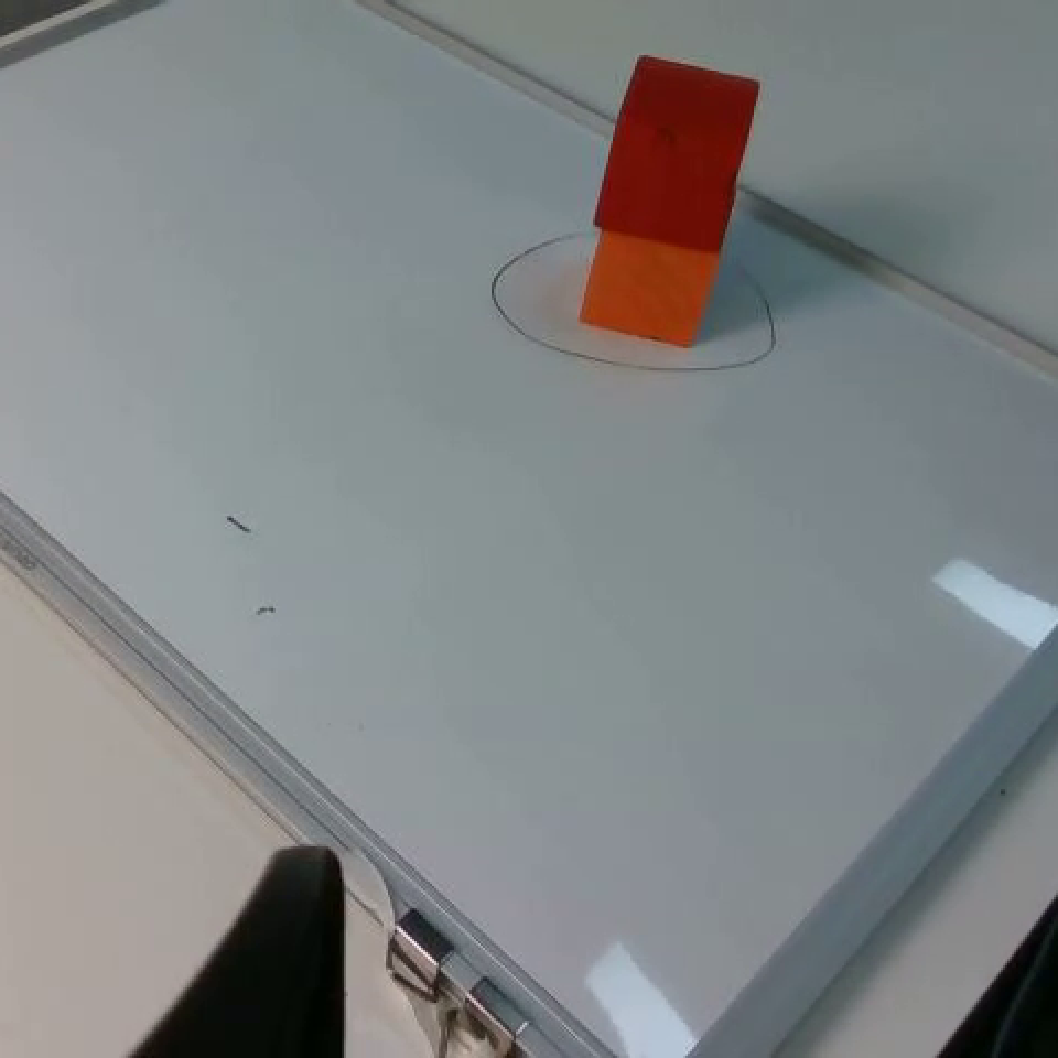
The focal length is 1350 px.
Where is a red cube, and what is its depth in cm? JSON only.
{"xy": [677, 146], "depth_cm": 51.6}
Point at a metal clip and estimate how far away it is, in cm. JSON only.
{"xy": [441, 997], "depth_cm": 39.6}
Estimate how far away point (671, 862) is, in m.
0.425
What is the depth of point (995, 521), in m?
0.528
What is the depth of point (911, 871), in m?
0.428
